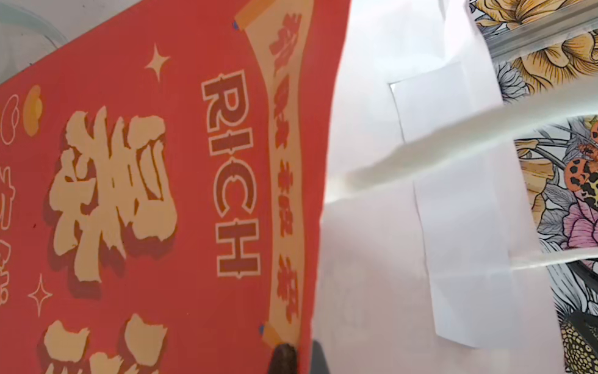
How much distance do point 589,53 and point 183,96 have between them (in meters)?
0.829

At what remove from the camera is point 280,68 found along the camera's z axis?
89mm

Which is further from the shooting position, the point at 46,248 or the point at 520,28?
the point at 520,28

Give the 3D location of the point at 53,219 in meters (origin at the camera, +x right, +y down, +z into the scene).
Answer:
(-0.092, 0.010, 0.156)

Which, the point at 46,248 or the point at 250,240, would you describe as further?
the point at 46,248

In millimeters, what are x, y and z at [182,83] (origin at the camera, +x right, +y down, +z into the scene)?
(-32, -27, 111)

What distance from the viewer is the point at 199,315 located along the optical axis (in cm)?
10.4

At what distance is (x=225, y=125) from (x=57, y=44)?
0.275 meters

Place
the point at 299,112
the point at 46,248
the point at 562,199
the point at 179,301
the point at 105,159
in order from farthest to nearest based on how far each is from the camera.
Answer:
1. the point at 562,199
2. the point at 46,248
3. the point at 105,159
4. the point at 179,301
5. the point at 299,112

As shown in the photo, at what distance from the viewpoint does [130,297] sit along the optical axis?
12.1 centimetres

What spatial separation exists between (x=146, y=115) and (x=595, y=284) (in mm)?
391

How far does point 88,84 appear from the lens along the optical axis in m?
0.146

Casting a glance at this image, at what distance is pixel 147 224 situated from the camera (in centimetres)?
11.8

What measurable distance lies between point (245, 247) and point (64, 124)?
0.105 m

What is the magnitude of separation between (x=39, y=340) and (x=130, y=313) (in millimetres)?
62

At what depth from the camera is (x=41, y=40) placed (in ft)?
0.967

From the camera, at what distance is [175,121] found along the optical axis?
112 millimetres

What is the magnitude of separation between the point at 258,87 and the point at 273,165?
1.8 centimetres

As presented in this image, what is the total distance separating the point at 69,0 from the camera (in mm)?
312

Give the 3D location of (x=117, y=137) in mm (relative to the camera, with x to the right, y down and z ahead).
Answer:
(-58, -15, 130)

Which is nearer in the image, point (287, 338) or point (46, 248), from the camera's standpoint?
point (287, 338)

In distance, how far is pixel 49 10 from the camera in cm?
30.0

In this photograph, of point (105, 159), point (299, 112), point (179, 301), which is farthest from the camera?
point (105, 159)
